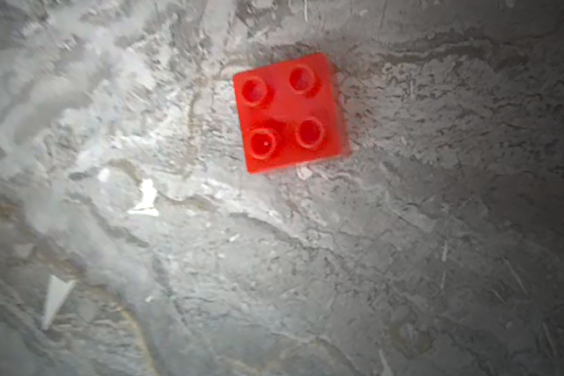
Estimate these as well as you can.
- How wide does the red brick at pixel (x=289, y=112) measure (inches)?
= 1.3
